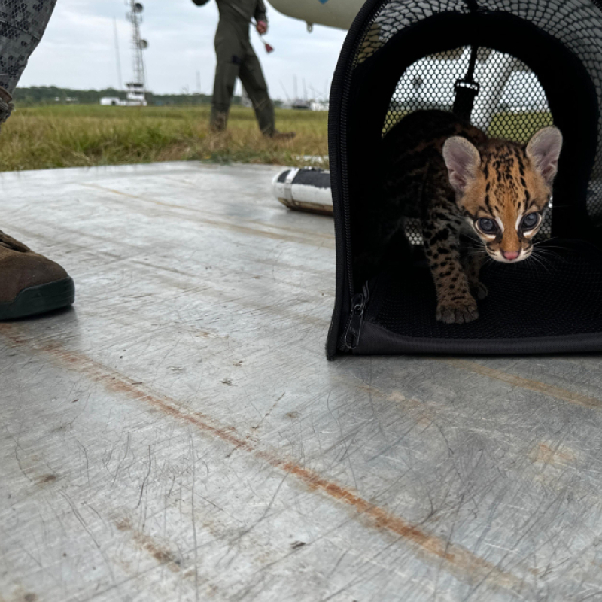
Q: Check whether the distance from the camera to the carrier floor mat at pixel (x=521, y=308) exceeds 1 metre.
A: nope
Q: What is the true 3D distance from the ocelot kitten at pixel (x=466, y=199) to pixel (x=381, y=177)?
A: 0.152 metres
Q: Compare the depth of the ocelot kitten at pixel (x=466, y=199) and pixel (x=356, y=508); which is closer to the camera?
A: pixel (x=356, y=508)
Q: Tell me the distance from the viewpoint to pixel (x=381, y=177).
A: 0.825 metres
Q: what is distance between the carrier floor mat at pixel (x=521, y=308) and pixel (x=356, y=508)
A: 0.308 metres
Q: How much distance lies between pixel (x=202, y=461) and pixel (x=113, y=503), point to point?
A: 0.054 metres
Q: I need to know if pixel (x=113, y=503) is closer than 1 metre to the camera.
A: yep
